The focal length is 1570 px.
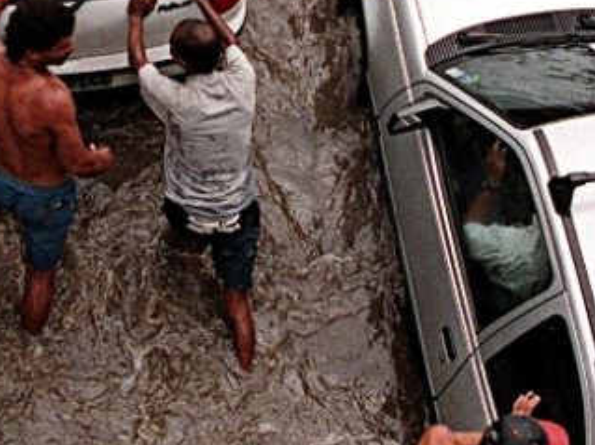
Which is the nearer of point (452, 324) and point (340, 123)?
point (452, 324)

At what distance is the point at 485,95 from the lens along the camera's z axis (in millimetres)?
6188

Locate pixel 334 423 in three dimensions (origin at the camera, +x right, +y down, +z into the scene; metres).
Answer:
(0.16, 0.88, 6.82)

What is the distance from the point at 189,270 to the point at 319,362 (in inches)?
29.1

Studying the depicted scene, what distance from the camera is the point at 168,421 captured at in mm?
6743

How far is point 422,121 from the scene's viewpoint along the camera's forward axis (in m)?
6.46

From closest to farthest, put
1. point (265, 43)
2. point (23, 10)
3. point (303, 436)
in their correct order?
1. point (23, 10)
2. point (303, 436)
3. point (265, 43)

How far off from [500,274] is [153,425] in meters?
1.70

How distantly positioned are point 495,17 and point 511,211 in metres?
1.04

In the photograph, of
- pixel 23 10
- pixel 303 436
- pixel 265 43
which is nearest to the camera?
pixel 23 10

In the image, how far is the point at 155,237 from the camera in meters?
7.31

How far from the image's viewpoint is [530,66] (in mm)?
6381

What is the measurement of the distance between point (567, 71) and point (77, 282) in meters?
2.40

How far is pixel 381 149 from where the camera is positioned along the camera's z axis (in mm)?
7243

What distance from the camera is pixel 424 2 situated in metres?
6.83

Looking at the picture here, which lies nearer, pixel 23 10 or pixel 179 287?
pixel 23 10

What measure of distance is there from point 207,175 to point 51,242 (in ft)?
2.44

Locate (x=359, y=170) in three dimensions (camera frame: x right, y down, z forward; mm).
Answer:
(300, -254, 7675)

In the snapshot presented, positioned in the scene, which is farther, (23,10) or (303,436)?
(303,436)

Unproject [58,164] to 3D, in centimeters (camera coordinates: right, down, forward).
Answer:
(-90, -22, 602)

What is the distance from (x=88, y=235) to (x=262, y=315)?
0.89m

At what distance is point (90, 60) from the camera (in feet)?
22.7

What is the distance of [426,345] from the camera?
21.8ft
